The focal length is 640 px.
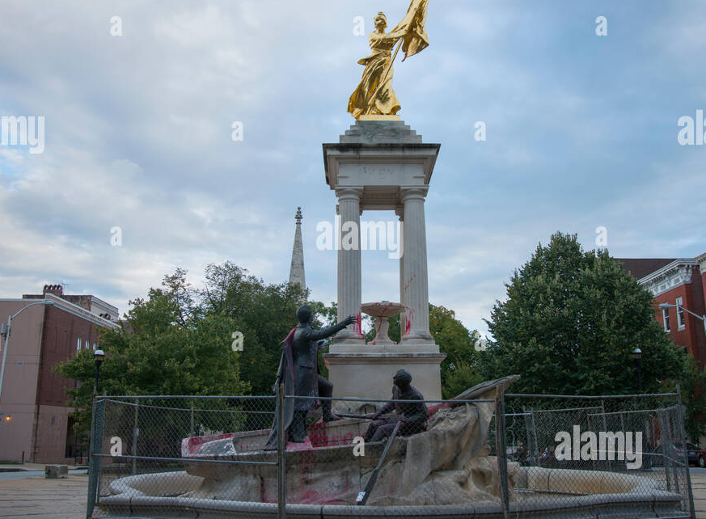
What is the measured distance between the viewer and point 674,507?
8.59 m

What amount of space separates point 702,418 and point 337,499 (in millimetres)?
40875

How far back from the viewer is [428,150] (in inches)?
703

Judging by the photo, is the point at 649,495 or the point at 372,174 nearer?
the point at 649,495

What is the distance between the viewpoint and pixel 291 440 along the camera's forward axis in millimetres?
9364

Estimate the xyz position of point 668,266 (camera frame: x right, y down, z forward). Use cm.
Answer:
(2377, 52, 4793)

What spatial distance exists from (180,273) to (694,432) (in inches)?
1531

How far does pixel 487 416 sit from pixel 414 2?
48.8 feet

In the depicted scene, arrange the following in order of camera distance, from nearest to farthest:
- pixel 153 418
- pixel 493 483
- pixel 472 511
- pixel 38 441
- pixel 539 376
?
pixel 472 511 → pixel 493 483 → pixel 153 418 → pixel 539 376 → pixel 38 441

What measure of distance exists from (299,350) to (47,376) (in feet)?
131

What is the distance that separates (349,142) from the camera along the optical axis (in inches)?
716

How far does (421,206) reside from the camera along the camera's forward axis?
58.9ft

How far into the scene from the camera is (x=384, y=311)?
1495 cm

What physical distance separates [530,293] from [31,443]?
110 feet

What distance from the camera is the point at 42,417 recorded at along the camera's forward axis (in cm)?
4330

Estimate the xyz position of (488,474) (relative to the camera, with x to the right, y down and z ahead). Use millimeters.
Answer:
(1929, 3078, 9042)

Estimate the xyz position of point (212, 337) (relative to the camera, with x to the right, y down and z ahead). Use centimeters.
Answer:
(-733, 407, 3334)

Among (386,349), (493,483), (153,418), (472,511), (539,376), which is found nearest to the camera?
(472,511)

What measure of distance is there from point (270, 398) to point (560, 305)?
25.6 m

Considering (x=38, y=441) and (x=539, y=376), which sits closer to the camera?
(x=539, y=376)

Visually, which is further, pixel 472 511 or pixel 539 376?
pixel 539 376

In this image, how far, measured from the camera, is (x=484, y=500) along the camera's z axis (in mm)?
8401

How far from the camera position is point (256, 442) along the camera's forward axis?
458 inches
